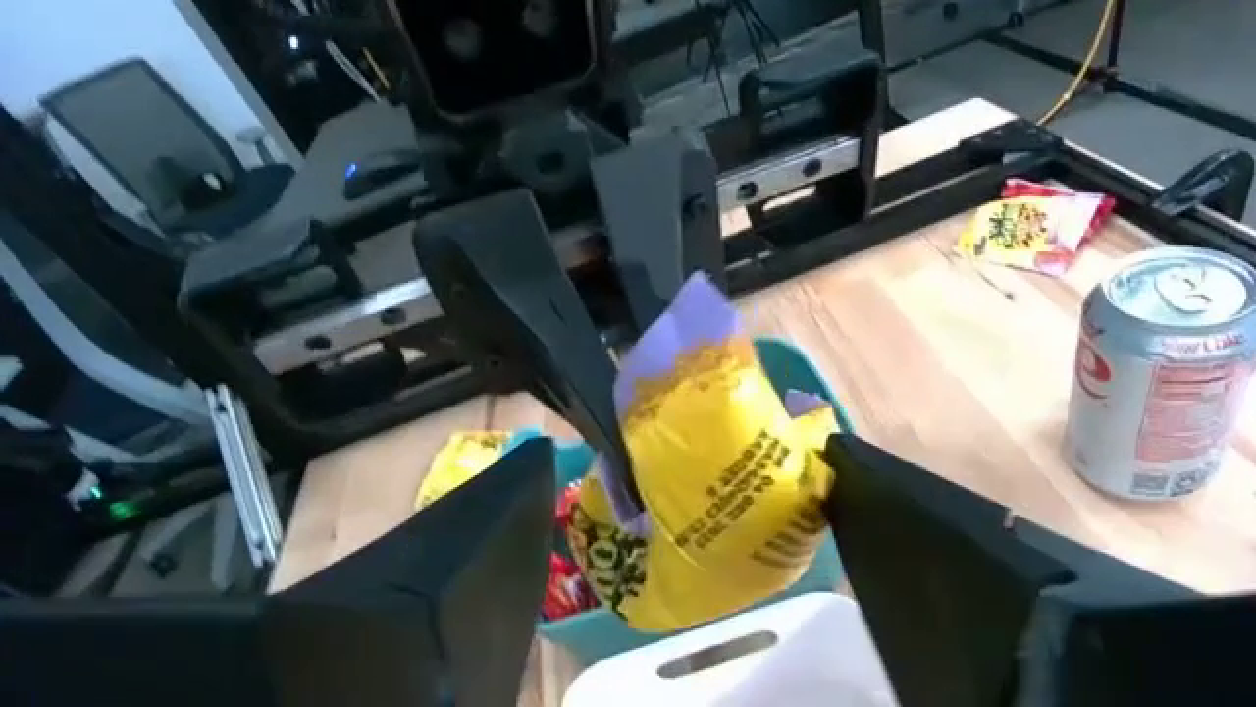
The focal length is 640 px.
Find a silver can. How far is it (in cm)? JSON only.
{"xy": [1166, 342], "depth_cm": 26.4}
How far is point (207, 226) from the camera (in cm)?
277.0
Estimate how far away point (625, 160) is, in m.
0.15
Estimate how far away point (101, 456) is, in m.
0.64
